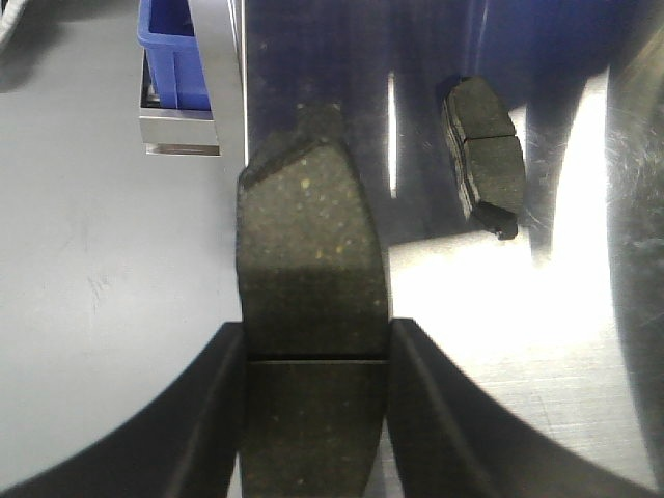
<question>Let me know whether the surface at (438, 267) is farther from the camera than 23 inches.
[A] Yes [B] No</question>
<answer>B</answer>
<question>Quick one: depth of the surface at (94, 243)?
[A] 24 inches [B] 44 inches</question>
<answer>B</answer>
<question>How much farther into the scene does the surface at (32, 55) lie than the surface at (500, 86)?
[A] 25 inches [B] 38 inches</question>
<answer>B</answer>
<question>whether the surface at (157, 210) is farther from the viewer than the surface at (181, 426)
[A] No [B] Yes</question>
<answer>B</answer>
<question>What's the spatial distance between the surface at (500, 86) and the surface at (181, 426)?
[A] 8 inches [B] 13 inches [C] 5 inches</question>
<answer>B</answer>
<question>The surface at (617, 168) — depth?
[A] 22 inches [B] 13 inches</question>
<answer>B</answer>
